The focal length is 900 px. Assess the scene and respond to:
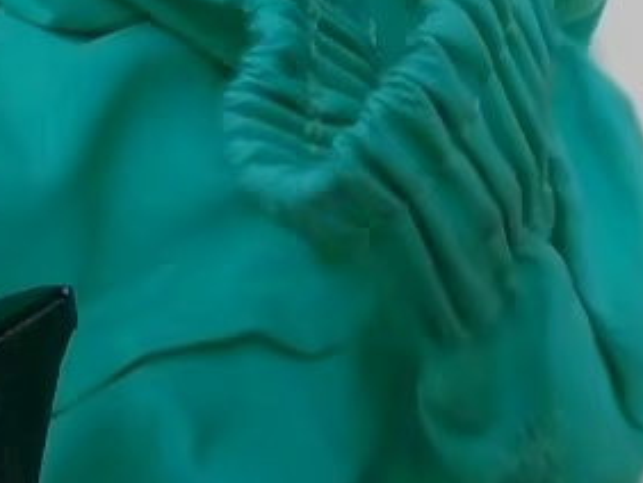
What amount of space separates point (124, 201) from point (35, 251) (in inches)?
0.57

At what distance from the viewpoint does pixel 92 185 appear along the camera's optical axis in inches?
5.10

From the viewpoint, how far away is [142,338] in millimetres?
126

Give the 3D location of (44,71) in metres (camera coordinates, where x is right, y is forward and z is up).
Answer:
(-0.041, 0.132, 0.025)

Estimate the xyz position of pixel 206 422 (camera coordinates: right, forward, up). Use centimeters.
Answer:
(-1.6, 12.2, -2.5)

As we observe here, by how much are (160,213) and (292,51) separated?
0.047m

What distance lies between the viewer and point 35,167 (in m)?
0.128

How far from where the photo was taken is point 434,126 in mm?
79

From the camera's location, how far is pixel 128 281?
129 mm

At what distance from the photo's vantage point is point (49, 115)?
0.130 metres

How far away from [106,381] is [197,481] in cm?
1.9

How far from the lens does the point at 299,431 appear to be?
121mm

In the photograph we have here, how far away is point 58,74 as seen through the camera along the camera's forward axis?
0.132 metres

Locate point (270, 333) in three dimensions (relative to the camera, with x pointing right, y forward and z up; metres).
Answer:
(-0.007, 0.125, -0.013)

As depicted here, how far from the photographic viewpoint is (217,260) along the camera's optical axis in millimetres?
129
